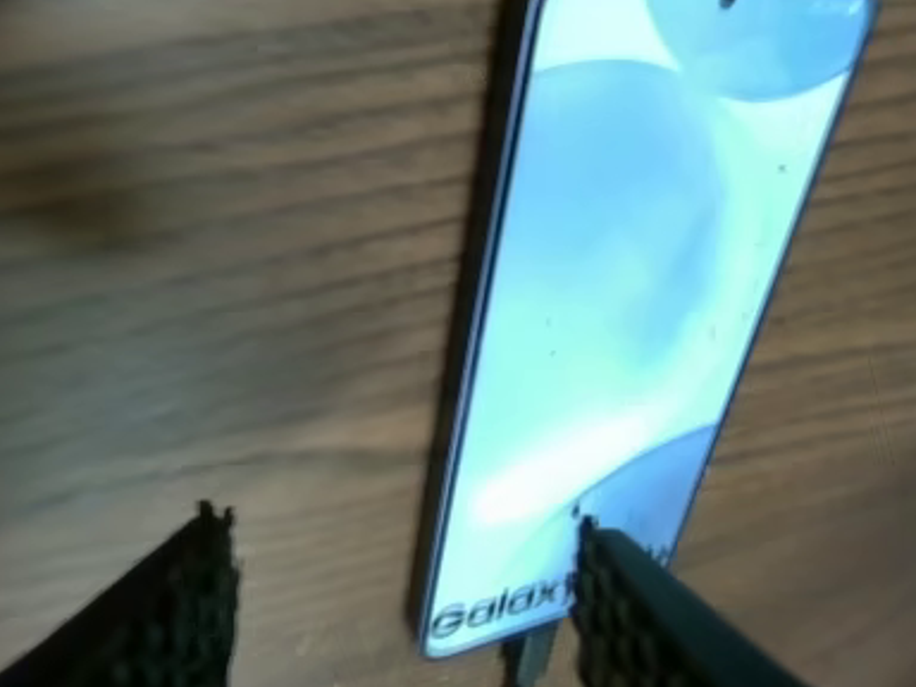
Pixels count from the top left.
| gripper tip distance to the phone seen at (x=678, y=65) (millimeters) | 91 |
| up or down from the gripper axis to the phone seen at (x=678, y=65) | up |
